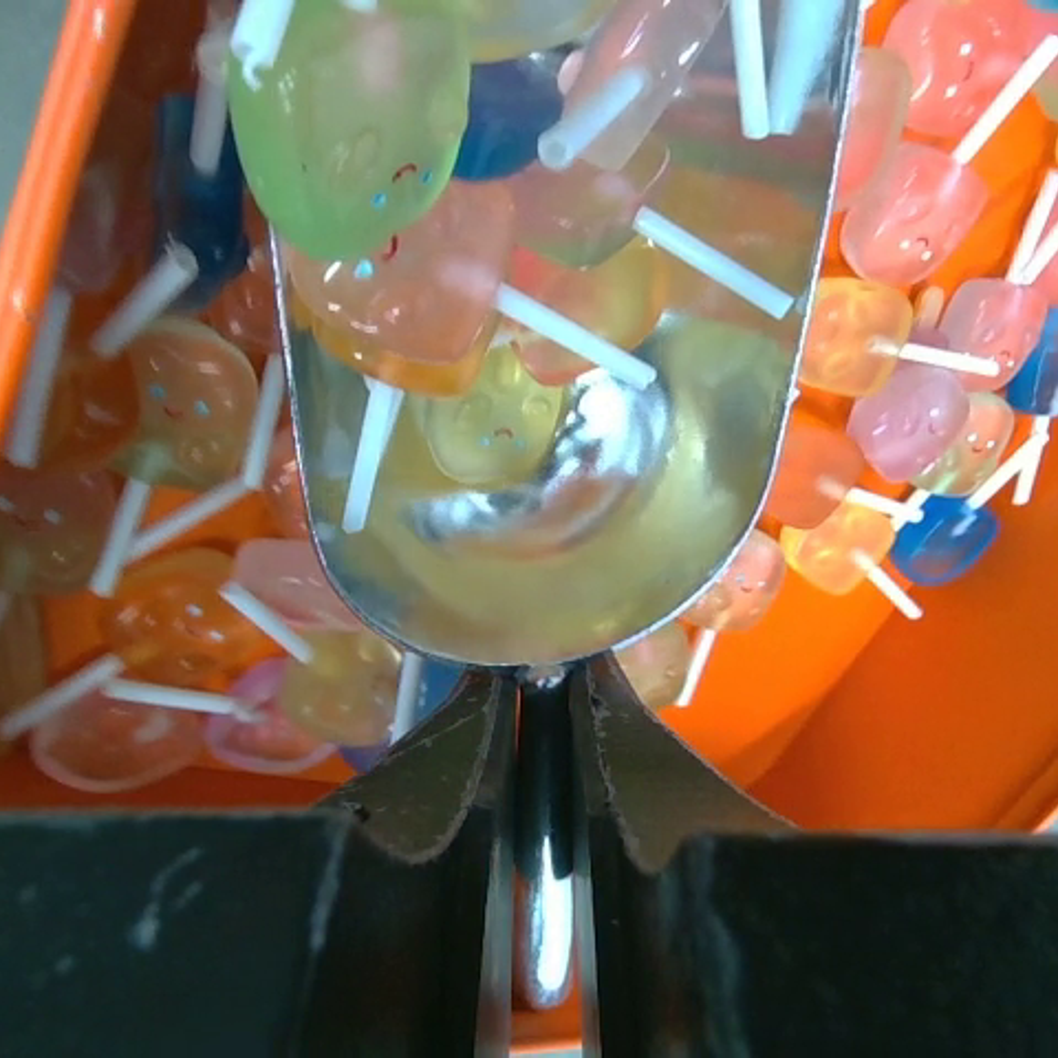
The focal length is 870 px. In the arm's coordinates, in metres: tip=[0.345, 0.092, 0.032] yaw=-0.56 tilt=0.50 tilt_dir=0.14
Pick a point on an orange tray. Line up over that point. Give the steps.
Orange tray: pixel (977, 715)
Spot straight below the gripper: (526, 613)
Error right in the picture ≈ 0.093 m
Error up in the picture ≈ -0.034 m
Picture right, in the arm's axes = (cos(yaw), sin(yaw)) = (cos(-0.56), sin(-0.56)) = (0.847, -0.531)
Picture up, in the arm's axes = (-sin(yaw), cos(yaw)) = (0.531, 0.847)
Move = error right × picture right + error up × picture up = 0.093 × (0.847, -0.531) + (-0.034) × (0.531, 0.847) = (0.061, -0.078) m
New position = tip + move = (0.345, 0.092) + (0.061, -0.078) = (0.406, 0.014) m
Length of the move = √(0.061² + (-0.078)²) = 0.099 m
Already lined up (within 0.02 m)? 0.099 ≥ 0.02, so no
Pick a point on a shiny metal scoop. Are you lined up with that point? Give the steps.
Shiny metal scoop: pixel (552, 567)
Spot straight below the gripper: (526, 613)
Error right in the picture ≈ -0.007 m (measured parallel to the ground, though from here the point appears right of the landing spot)
Error up in the picture ≈ 0.030 m
Picture right, in the arm's axes = (cos(yaw), sin(yaw)) = (cos(-0.56), sin(-0.56)) = (0.847, -0.531)
Picture up, in the arm's axes = (-sin(yaw), cos(yaw)) = (0.531, 0.847)
Move = error right × picture right + error up × picture up = -0.007 × (0.847, -0.531) + 0.030 × (0.531, 0.847) = (0.010, 0.029) m
New position = tip + move = (0.345, 0.092) + (0.010, 0.029) = (0.355, 0.121) m
Length of the move = √(0.010² + 0.029²) = 0.031 m
Lined up (within 0.02 m)? 0.031 ≥ 0.02, so no
